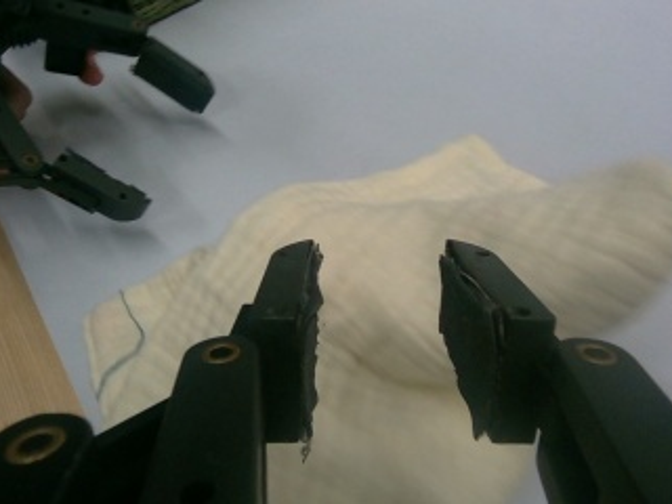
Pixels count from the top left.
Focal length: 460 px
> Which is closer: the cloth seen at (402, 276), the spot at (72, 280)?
The cloth seen at (402, 276)
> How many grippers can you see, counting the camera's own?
Two
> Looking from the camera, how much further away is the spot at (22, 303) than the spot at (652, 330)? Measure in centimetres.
5.2 centimeters
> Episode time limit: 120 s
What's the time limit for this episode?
120 s
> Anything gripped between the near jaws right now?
No, the jaws are open and empty
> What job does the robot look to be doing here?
Probably handling or folding a cloth
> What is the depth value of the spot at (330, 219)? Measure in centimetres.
21.5 centimeters
